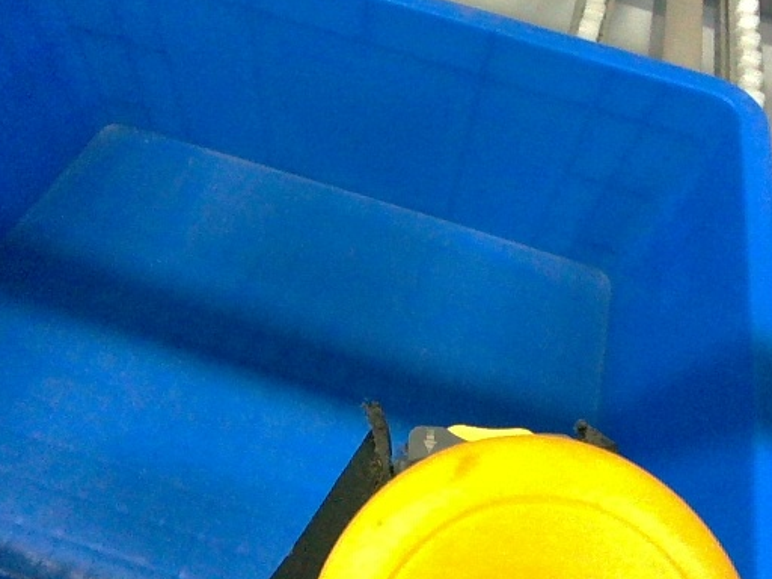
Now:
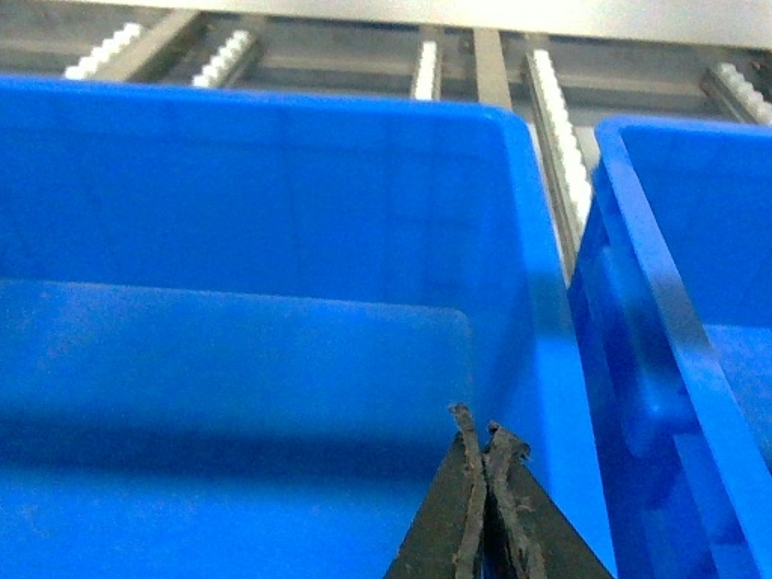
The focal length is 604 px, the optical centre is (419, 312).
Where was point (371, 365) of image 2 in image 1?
[507, 313]
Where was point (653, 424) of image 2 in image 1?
out of view
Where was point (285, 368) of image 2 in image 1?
[422, 297]
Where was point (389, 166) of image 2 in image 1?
[591, 122]
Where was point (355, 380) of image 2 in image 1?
[488, 326]
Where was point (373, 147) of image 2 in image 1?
[581, 98]
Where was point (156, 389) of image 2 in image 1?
[295, 291]
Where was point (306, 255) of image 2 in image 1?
[466, 184]
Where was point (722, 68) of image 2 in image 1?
out of view
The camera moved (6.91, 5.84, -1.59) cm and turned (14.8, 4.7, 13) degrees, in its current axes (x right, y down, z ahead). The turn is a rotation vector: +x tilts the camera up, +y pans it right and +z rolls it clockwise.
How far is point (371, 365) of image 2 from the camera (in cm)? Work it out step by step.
Match in image 1: (507, 313)
Lens distortion: small
With the camera's turn undone = (507, 313) rotated by (-14.8, -4.7, -13) degrees = (475, 456)
Disparity in x = 475 - 371 = 104 px
Pixels from centre = 475 - 419 = 56 px
Depth = (focal length * move right - pixels from centre * move ahead) / disparity = (604 * 6.91 - 56 * (-1.59)) / 104 = (4173.64 - (-89.04)) / 104 = 4262.68 / 104 = 41.0 cm
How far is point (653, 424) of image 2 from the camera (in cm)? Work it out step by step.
Match in image 1: out of view, so can't triangulate
Depth ~ 21.8 cm
